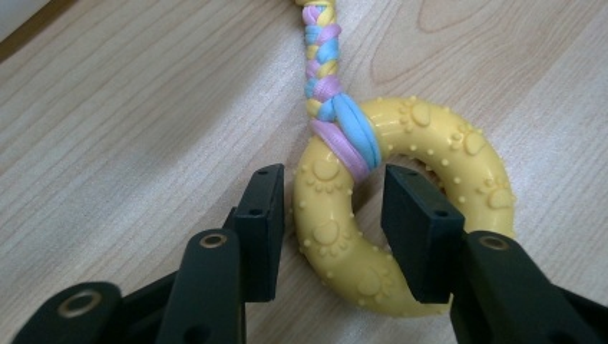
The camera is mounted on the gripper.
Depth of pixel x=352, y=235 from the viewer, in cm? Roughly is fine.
About 8cm.
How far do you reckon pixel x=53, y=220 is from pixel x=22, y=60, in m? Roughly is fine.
About 0.06m.
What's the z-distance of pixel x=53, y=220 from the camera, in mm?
About 110mm.
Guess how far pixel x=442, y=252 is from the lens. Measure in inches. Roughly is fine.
About 3in.
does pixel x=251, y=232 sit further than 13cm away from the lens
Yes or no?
No.
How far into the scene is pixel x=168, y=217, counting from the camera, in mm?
About 111mm.
